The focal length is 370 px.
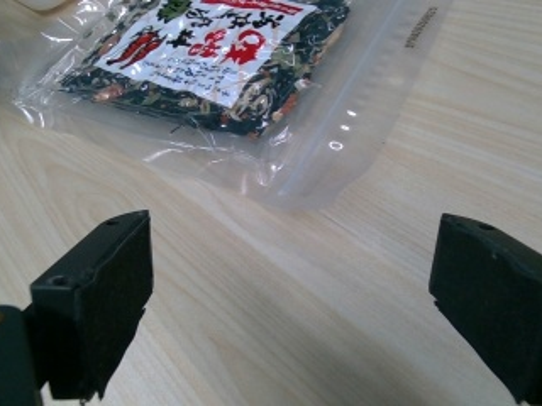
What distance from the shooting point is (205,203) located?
0.180 m

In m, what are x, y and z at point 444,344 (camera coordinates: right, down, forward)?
(0.060, 0.049, 0.129)

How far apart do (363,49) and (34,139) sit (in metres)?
0.216

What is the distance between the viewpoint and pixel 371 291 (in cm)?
14.3

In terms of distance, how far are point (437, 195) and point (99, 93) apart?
200mm

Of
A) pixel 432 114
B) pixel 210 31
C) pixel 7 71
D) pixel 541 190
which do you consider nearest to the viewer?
pixel 541 190

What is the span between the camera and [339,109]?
7.71 inches

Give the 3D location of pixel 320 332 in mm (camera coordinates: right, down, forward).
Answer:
(19, 49, 139)

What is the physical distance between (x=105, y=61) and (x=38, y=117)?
0.062 meters

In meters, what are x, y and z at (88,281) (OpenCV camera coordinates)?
(-0.033, 0.014, 0.064)

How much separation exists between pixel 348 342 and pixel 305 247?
4.2 centimetres

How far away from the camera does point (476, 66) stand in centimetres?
19.4

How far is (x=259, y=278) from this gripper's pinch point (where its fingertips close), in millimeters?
48

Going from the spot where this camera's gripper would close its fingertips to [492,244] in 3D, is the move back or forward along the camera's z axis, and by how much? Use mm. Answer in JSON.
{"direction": "back", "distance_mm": 34}

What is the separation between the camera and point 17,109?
25.8cm

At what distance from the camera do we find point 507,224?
148 millimetres

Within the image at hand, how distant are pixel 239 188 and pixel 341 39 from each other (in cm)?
11.7

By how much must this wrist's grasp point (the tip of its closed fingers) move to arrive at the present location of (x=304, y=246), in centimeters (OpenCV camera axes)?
(1.0, 1.0, 4.6)

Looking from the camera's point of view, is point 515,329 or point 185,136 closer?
point 515,329

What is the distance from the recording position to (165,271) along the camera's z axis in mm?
164

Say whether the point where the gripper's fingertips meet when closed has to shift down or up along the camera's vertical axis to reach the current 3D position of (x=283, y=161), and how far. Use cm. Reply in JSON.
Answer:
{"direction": "up", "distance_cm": 2.9}

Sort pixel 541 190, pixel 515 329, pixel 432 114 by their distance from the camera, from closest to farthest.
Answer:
pixel 515 329 < pixel 541 190 < pixel 432 114

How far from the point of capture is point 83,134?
227 millimetres

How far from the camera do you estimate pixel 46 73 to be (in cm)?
27.4

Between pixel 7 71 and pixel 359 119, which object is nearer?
pixel 359 119

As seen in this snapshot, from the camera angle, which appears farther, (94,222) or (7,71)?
(7,71)

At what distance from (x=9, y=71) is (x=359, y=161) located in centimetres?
29.4
